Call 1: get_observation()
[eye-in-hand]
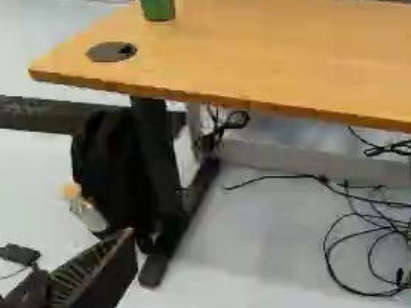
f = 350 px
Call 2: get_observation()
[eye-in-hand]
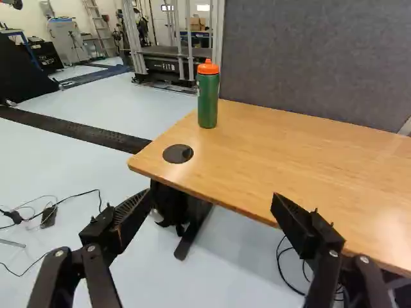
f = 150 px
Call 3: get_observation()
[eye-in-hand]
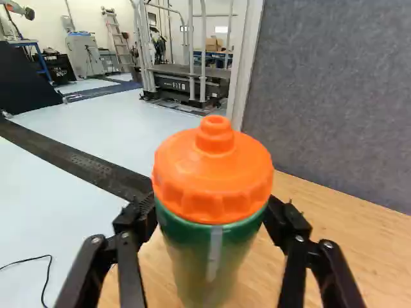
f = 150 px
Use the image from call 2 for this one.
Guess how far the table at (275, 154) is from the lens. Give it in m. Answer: around 0.492 meters
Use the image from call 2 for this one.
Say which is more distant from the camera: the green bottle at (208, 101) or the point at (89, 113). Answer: the point at (89, 113)
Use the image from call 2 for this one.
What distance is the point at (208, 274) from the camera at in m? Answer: around 0.829 meters
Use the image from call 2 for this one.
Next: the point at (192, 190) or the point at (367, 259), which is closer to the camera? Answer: the point at (367, 259)
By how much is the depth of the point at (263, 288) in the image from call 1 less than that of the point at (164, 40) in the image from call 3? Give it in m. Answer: 4.058 meters
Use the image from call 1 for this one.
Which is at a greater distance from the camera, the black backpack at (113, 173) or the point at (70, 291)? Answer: the black backpack at (113, 173)
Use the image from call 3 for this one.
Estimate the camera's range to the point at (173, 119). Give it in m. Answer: around 2.479 meters
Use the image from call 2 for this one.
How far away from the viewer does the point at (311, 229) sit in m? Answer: around 0.121 meters
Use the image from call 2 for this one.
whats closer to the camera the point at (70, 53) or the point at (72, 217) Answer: the point at (72, 217)
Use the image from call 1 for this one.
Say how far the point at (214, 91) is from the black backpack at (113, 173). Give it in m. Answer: around 0.616 meters
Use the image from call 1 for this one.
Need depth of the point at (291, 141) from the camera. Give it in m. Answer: around 1.389 meters
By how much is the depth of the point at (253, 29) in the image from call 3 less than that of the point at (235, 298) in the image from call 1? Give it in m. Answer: 0.758 meters
